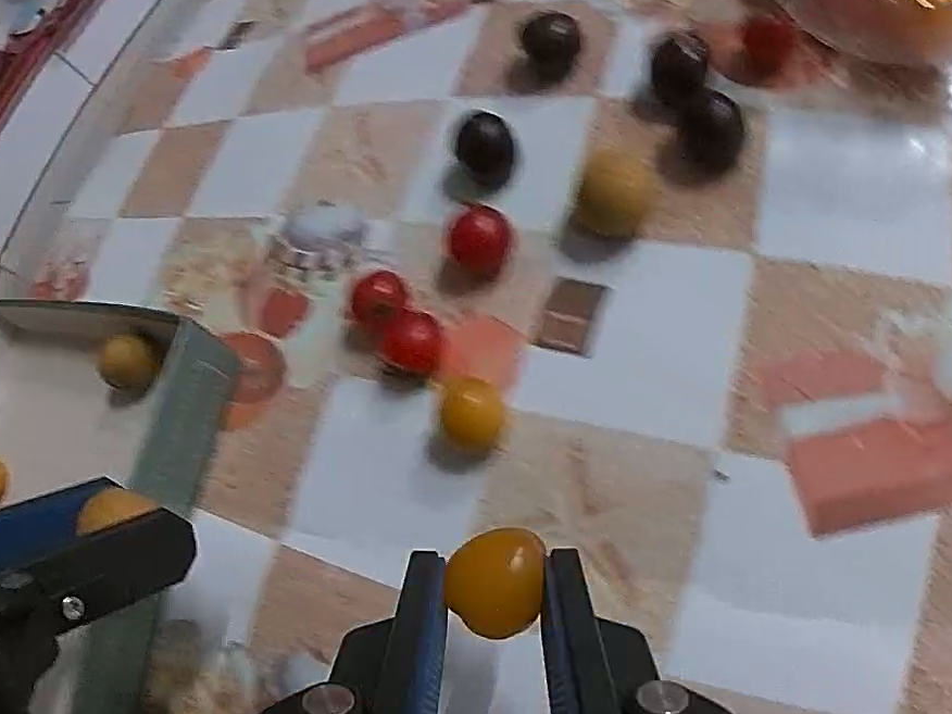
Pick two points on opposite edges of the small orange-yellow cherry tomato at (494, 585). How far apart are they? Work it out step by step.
Actual size ~ 2.1 cm
Edges: (491, 640), (498, 528)
Size in the image = sqrt((498 - 491)**2 + (640 - 528)**2) = 112 px
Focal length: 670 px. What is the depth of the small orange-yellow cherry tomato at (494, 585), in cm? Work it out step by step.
Distance = focal length * actual size / size in the image = 670 * 2.1 / 112 = 12.6 cm
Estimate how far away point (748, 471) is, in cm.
17.4
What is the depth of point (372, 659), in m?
0.092
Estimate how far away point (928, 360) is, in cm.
16.3
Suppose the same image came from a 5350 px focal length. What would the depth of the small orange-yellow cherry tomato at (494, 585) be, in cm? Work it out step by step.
Distance = focal length * actual size / size in the image = 5350 * 2.1 / 112 = 100.3 cm
